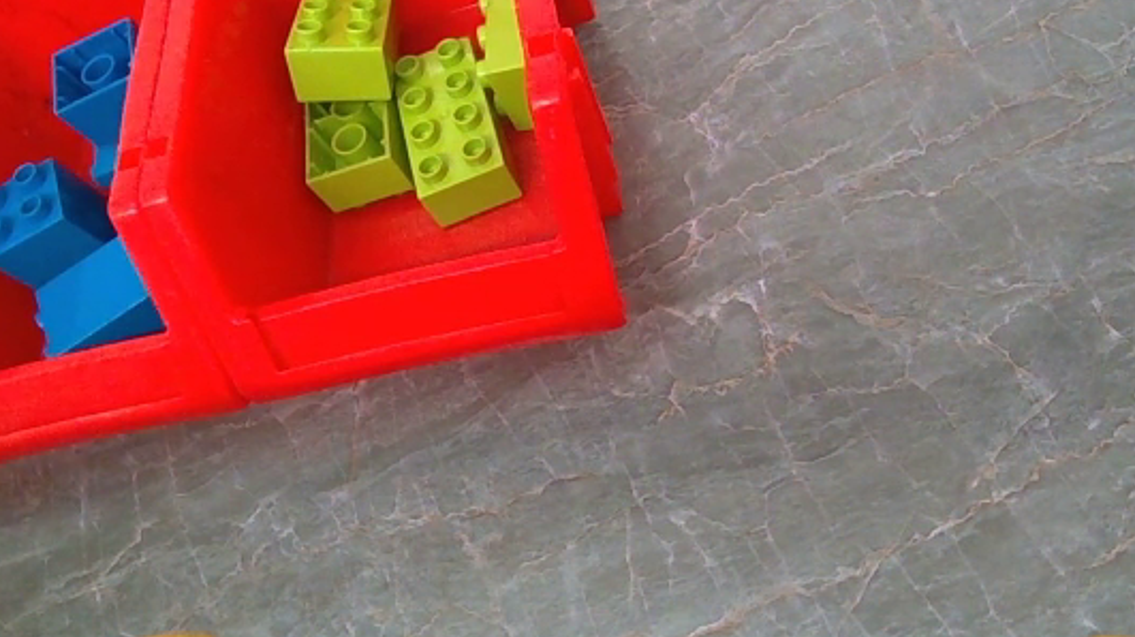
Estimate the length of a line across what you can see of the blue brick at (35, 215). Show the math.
Real size ≈ 3.8 cm
Edge pixels: (11, 179), (69, 266)
Size in the image = √((69 - 11)² + (266 - 179)²) = 105 px
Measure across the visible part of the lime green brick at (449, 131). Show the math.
Real size ≈ 3.1 cm
Edge pixels: (407, 146), (492, 117)
Size in the image = √((492 - 407)² + (146 - 117)²) = 90 px
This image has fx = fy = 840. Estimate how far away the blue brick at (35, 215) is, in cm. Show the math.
Distance from the camera = focal length · real size / size in the image = 840 · 3.8 / 105 = 30.4 cm
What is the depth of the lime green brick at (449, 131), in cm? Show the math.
Distance from the camera = focal length · real size / size in the image = 840 · 3.1 / 90 = 28.9 cm
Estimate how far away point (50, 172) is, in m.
0.296
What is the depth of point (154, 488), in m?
0.285
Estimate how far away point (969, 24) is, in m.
0.283
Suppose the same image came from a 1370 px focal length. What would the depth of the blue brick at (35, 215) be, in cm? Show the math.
Distance from the camera = focal length · real size / size in the image = 1370 · 3.8 / 105 = 49.6 cm
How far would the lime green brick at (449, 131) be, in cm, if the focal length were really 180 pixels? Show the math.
Distance from the camera = focal length · real size / size in the image = 180 · 3.1 / 90 = 6.2 cm
